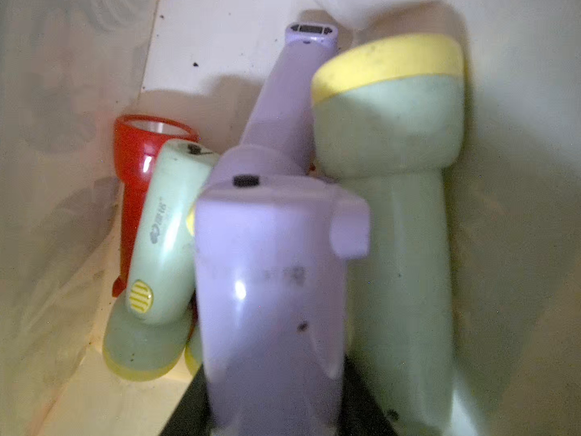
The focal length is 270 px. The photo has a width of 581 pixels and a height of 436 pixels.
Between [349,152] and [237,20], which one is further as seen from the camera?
[237,20]

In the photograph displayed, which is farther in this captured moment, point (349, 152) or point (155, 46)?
point (155, 46)

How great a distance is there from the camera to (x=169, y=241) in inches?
4.95

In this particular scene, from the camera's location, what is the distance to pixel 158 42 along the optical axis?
0.475ft

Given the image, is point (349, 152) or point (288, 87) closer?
point (349, 152)

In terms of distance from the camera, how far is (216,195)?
6.3cm

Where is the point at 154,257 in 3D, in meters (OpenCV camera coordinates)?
(-0.067, 0.018, 0.127)

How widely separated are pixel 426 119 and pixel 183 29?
13.8 centimetres

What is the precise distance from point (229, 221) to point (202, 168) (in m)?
0.068

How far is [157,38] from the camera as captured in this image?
0.473ft

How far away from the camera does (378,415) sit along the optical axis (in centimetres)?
7.1

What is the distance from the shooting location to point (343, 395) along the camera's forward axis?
0.259 ft

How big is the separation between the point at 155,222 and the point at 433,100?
11.8cm

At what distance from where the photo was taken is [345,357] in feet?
0.294

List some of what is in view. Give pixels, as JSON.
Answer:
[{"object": "lilac flashlight", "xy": [271, 304]}]

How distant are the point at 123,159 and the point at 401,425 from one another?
0.526 ft

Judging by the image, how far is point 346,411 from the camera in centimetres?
7.6

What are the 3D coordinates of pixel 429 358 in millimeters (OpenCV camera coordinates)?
(39, 38, 84)
